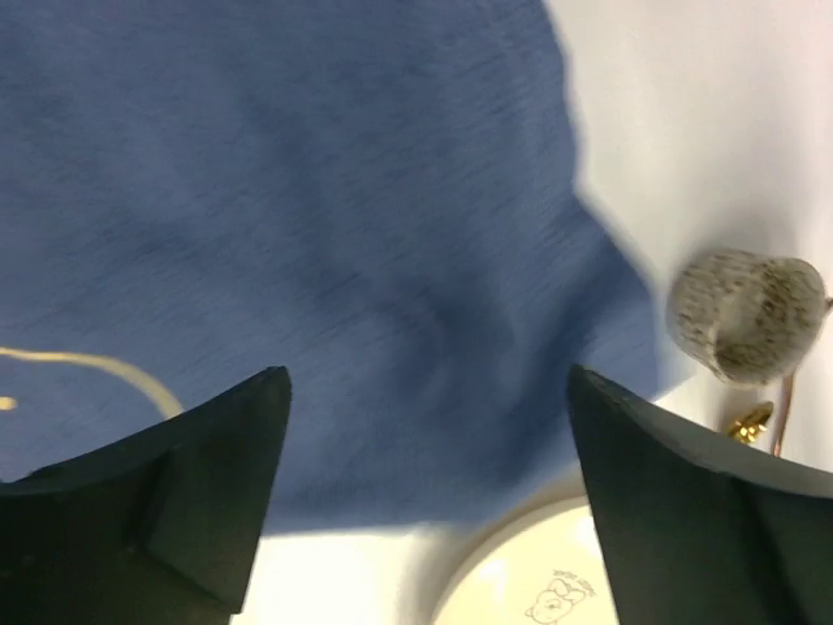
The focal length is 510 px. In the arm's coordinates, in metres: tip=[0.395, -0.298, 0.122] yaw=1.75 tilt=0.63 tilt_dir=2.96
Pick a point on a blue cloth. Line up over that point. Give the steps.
Blue cloth: at (319, 188)
Spot straight below the gripper: (378, 296)
Offset right in the image ≈ -0.024 m
Offset up in the image ≈ 0.051 m
Image right, in the arm's axes = (cos(yaw), sin(yaw)) = (cos(1.75), sin(1.75)) = (-0.178, 0.984)
Image up, in the arm's axes = (-sin(yaw), cos(yaw)) = (-0.984, -0.178)
Move = offset right × image right + offset up × image up = -0.024 × (-0.178, 0.984) + 0.051 × (-0.984, -0.178) = (-0.046, -0.033) m
New position = tip + move = (0.395, -0.298) + (-0.046, -0.033) = (0.349, -0.331) m
Length of the move = √((-0.046)² + (-0.033)²) = 0.057 m
Lined up before moving (within 0.02 m)? 0.057 ≥ 0.02, so no
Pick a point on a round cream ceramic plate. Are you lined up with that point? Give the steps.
Round cream ceramic plate: at (536, 573)
Spot straight below the gripper: (378, 296)
Offset right in the image ≈ 0.097 m
Offset up in the image ≈ -0.195 m
Image right, in the arm's axes = (cos(yaw), sin(yaw)) = (cos(1.75), sin(1.75)) = (-0.178, 0.984)
Image up, in the arm's axes = (-sin(yaw), cos(yaw)) = (-0.984, -0.178)
Move = offset right × image right + offset up × image up = 0.097 × (-0.178, 0.984) + (-0.195) × (-0.984, -0.178) = (0.175, 0.130) m
New position = tip + move = (0.395, -0.298) + (0.175, 0.130) = (0.570, -0.168) m
Length of the move = √(0.175² + 0.130²) = 0.218 m
Lined up (within 0.02 m)? 0.218 ≥ 0.02, so no
